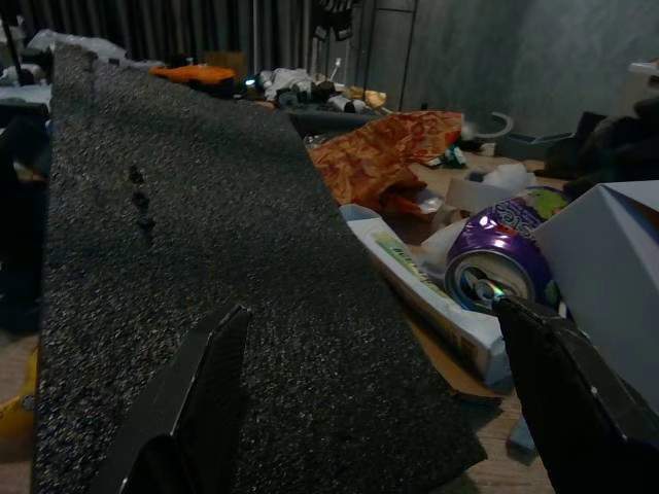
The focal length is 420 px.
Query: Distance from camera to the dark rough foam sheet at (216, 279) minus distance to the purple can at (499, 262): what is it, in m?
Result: -0.070
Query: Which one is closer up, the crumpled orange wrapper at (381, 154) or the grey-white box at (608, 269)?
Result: grey-white box
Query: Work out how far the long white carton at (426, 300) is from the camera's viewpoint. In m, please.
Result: 0.220
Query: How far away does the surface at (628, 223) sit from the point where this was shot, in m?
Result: 0.185
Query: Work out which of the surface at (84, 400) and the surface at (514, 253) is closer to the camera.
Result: surface at (84, 400)
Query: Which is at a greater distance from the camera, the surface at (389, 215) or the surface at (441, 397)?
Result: surface at (389, 215)
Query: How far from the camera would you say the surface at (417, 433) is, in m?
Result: 0.149
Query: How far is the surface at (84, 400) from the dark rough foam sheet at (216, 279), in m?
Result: 0.062
